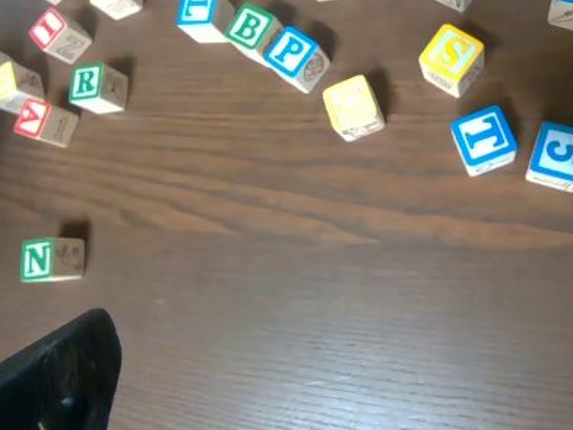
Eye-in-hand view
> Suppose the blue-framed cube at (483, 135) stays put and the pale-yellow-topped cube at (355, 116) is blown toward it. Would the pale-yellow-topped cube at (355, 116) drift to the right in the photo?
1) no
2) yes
2
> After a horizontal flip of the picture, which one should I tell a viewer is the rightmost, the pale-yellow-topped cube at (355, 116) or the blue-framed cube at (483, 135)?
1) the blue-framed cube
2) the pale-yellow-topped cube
2
